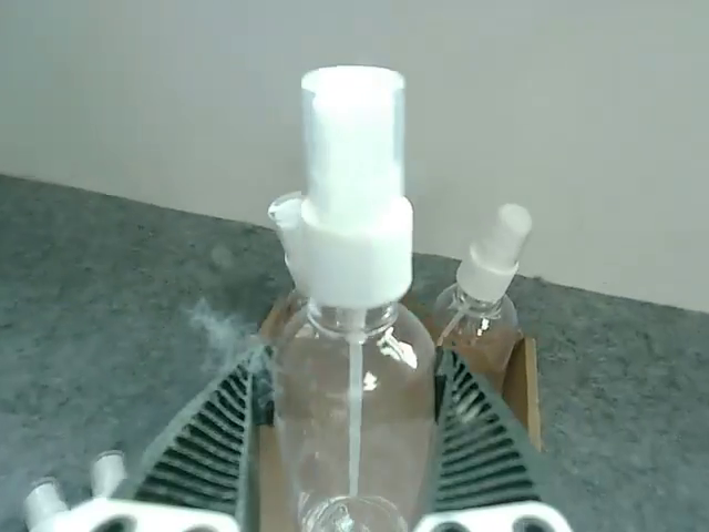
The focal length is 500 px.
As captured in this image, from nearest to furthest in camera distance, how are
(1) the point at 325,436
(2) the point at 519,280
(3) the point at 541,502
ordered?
(3) the point at 541,502, (1) the point at 325,436, (2) the point at 519,280

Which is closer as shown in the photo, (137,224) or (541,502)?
(541,502)

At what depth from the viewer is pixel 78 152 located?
17.33 inches

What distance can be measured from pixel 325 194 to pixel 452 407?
0.052 metres

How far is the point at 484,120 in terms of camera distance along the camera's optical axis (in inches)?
12.43

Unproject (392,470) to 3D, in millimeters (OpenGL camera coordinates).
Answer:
(6, -49, -121)

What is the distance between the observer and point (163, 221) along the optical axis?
0.432 meters

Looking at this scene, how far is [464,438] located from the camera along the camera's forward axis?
0.317ft

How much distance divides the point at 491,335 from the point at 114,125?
0.348 m

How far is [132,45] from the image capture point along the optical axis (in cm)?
35.3

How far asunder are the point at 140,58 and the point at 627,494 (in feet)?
1.353

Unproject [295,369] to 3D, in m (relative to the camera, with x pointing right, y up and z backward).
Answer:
(-0.016, -0.023, -0.112)

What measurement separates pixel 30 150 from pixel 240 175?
0.214m

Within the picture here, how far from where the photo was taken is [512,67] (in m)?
0.289

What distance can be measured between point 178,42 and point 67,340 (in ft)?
0.703

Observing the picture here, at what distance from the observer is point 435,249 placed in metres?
0.395

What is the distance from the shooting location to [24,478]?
0.264 m

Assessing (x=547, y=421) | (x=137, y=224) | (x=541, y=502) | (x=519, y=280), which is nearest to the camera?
(x=541, y=502)

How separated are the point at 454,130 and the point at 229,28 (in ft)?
0.523

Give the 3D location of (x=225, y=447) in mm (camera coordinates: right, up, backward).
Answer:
(-26, -34, -93)

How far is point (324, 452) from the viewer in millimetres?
119

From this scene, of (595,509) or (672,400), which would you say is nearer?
(595,509)

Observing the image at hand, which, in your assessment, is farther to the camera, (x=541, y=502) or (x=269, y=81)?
(x=269, y=81)
